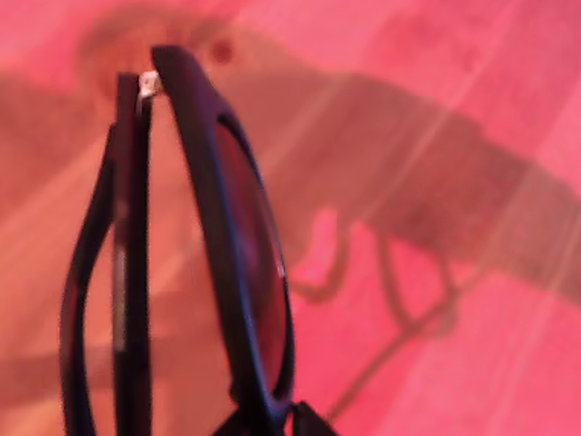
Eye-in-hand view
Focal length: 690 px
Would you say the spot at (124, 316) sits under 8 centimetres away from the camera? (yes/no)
no
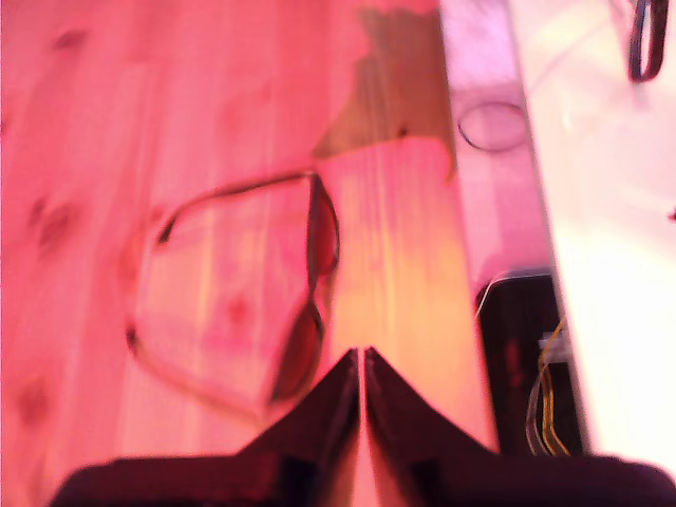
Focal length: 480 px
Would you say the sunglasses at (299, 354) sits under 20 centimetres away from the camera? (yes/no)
no
